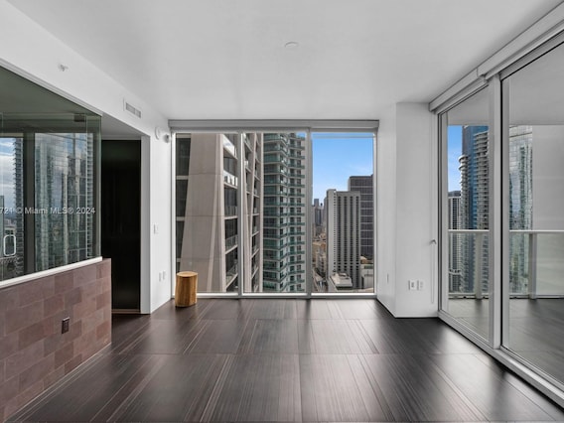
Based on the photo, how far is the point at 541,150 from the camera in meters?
2.69

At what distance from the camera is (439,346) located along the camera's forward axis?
11.4 feet

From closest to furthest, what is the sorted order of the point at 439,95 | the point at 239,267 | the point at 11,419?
the point at 11,419
the point at 439,95
the point at 239,267

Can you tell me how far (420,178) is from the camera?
14.6 ft

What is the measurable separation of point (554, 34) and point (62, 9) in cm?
347

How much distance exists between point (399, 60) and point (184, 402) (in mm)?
3382

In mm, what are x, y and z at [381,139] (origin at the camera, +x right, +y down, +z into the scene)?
(1495, -1077, 5123)

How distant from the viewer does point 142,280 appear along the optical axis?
4620 mm

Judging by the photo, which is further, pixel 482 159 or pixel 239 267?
pixel 239 267

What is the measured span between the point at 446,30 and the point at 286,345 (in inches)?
123

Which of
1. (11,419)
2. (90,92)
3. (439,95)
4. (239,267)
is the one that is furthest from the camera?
(239,267)

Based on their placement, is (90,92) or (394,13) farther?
(90,92)

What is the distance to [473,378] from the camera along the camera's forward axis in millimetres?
2767

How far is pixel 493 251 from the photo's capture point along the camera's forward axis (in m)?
3.14

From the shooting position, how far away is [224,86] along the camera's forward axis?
388 cm

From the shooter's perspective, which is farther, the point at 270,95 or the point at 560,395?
the point at 270,95

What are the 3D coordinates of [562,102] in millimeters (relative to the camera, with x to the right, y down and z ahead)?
(2047, -793, 2481)

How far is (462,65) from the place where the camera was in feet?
10.9

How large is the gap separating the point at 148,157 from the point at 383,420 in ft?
13.2

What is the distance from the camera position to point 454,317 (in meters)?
4.08

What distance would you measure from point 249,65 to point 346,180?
8.81ft

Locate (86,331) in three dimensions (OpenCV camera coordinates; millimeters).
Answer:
(-1779, 1092, 3156)

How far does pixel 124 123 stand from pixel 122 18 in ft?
5.26
